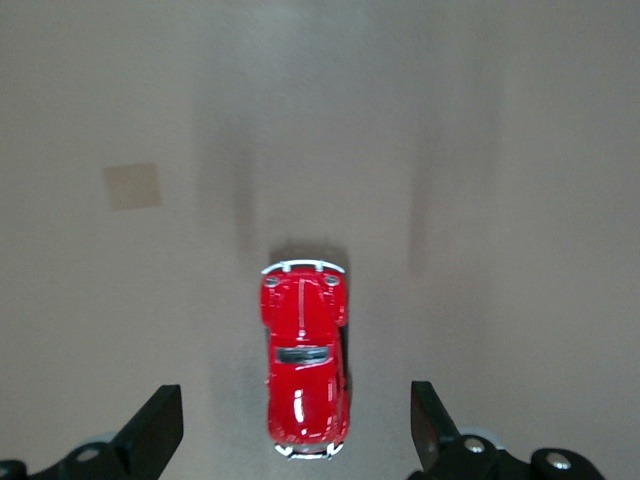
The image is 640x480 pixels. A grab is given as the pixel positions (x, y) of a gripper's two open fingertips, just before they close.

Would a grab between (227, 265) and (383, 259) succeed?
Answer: No

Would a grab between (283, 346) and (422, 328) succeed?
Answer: No

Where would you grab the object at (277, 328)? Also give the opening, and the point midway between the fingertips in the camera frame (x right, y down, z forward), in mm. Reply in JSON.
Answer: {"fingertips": [[250, 363], [363, 360]], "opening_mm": 62, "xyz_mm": [-9, 65, 214]}

